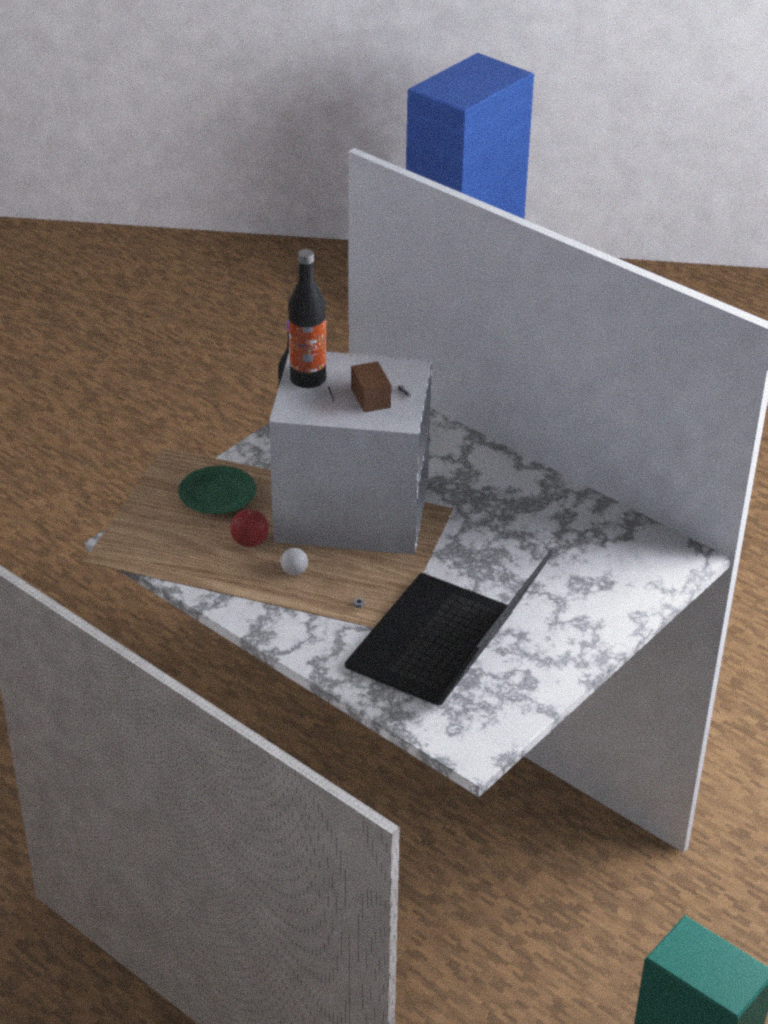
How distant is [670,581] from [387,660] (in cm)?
64.6

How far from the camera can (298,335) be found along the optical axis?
3.696 metres

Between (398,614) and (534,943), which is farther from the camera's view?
(534,943)

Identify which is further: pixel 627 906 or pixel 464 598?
pixel 627 906

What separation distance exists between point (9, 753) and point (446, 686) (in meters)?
1.606

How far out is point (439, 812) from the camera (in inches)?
178.88

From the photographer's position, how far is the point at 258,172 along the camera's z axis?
258.18 inches

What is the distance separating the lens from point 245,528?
150.30 inches

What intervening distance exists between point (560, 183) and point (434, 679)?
3307 millimetres

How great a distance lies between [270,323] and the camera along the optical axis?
20.514 ft

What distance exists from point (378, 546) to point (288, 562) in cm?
20.9

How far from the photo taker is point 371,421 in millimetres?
3686

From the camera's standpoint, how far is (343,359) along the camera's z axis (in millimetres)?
3857

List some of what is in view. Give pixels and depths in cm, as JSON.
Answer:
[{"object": "bottle", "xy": [307, 327], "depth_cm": 367.9}, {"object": "laptop", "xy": [432, 636], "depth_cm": 364.0}]

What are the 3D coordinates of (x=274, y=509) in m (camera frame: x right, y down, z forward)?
(-0.230, -0.005, 3.824)

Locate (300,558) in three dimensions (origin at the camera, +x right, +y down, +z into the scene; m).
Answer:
(-0.173, 0.096, 3.766)

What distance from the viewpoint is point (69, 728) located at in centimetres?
375.8
